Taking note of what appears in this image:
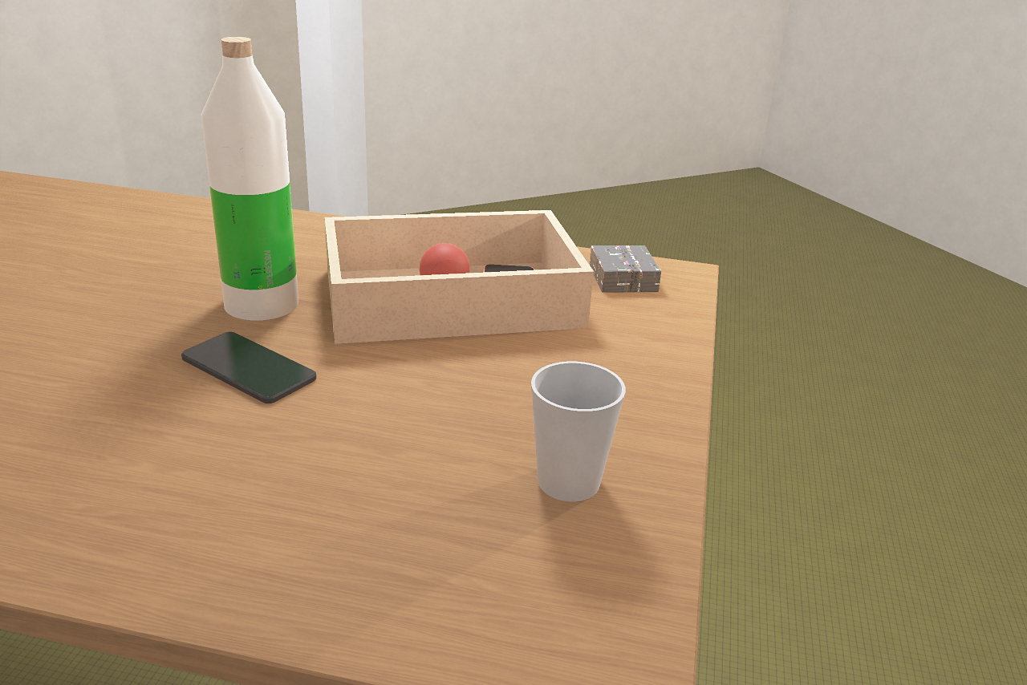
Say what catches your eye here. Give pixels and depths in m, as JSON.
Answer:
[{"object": "bottle", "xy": [249, 189], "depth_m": 0.980}, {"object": "phone", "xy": [249, 366], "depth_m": 0.949}]

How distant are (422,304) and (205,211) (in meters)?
0.513

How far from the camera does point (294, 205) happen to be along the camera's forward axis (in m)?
3.474

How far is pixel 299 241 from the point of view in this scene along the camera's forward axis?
4.155 ft

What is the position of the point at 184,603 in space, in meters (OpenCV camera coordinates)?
(-0.244, 0.194, 0.666)

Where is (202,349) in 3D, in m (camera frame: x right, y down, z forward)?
(-0.338, 0.007, 0.976)

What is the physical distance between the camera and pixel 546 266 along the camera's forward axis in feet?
3.967

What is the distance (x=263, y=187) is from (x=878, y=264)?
119.38 inches

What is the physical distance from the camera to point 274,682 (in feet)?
2.068

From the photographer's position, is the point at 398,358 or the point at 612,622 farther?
the point at 398,358

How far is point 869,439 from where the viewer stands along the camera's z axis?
7.960 ft

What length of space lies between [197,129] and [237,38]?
95.04 inches

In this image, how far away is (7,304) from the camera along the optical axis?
41.78 inches

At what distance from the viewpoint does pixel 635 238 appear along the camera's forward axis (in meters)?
3.602

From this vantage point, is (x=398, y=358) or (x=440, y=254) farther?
(x=440, y=254)

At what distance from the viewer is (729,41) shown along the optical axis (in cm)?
408.1

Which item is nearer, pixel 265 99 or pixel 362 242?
pixel 265 99

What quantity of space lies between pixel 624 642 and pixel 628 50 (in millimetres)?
3547
